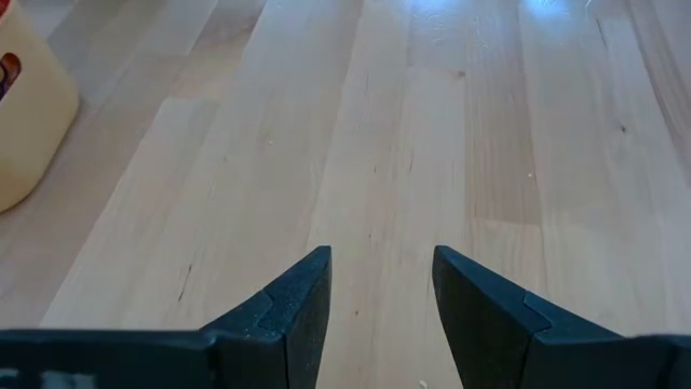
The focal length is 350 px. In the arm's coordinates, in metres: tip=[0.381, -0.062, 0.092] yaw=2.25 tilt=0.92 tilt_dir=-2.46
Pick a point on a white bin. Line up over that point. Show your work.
White bin: pixel (39, 103)
Going straight down, the gripper lands at: (368, 327)
Error right in the image ~ -0.218 m
Error up in the image ~ 0.135 m
Image right, in the arm's axes = (cos(yaw), sin(yaw)) = (cos(2.25), sin(2.25)) = (-0.628, 0.778)
Image up, in the arm's axes = (-sin(yaw), cos(yaw)) = (-0.778, -0.628)
Move = error right * image right + error up * image up = -0.218 * (-0.628, 0.778) + 0.135 * (-0.778, -0.628) = (0.032, -0.254) m
Target = tip + move = (0.381, -0.062) + (0.032, -0.254) = (0.413, -0.316) m
Distance to move = sqrt(0.032**2 + (-0.254)**2) = 0.256 m
Lined up already (within 0.02 m)? 0.256 >= 0.02, so no
